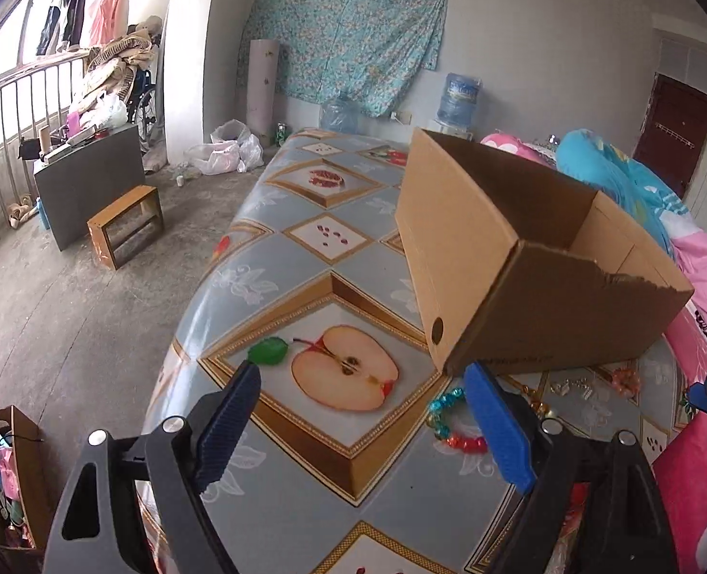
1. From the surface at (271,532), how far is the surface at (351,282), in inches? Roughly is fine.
7in
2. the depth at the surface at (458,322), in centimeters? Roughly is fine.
Depth: 16cm.
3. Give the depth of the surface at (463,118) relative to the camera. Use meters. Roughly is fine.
Roughly 1.70m.
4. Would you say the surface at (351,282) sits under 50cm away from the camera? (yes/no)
yes
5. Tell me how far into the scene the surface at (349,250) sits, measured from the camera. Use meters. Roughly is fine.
Approximately 0.27m.
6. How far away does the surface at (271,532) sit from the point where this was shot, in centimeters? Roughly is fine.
10cm or so.
